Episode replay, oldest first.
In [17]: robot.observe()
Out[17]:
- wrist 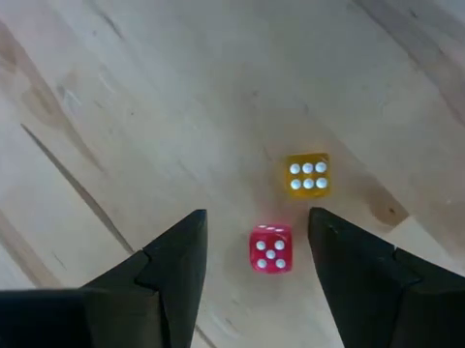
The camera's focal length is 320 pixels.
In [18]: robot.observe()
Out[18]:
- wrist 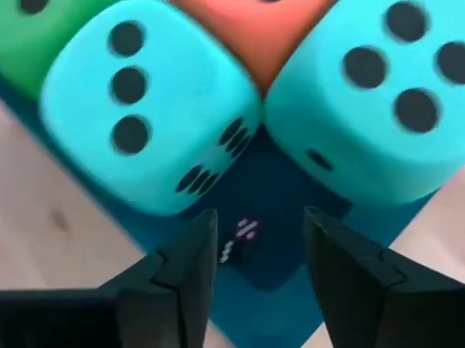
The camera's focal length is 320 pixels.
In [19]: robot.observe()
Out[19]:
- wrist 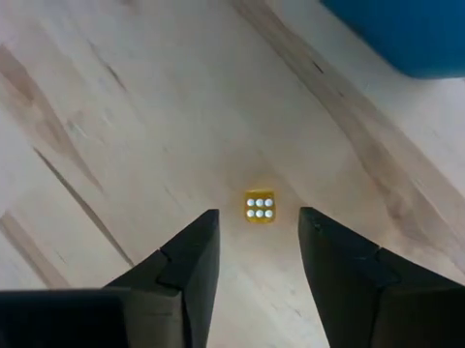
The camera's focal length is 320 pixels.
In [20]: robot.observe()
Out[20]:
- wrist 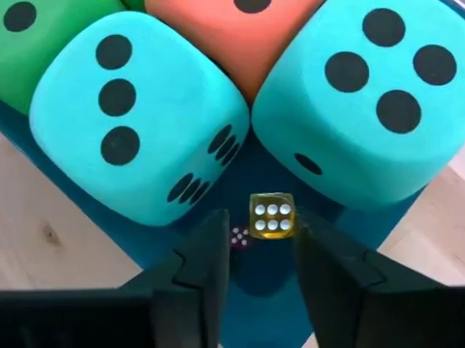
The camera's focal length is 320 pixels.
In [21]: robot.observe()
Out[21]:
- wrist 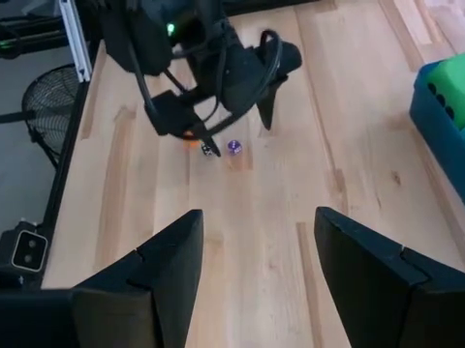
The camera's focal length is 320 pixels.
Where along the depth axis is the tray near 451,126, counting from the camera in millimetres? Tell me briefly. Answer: About 333 mm from the camera.
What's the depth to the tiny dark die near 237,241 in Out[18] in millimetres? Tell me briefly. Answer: Close to 191 mm.
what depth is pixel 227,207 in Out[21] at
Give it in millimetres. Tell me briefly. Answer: Roughly 398 mm.
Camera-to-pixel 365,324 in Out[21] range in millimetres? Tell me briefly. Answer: The depth is 74 mm.
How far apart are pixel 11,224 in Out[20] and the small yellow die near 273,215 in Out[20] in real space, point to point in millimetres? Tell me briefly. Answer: Roughly 203 mm in a straight line.
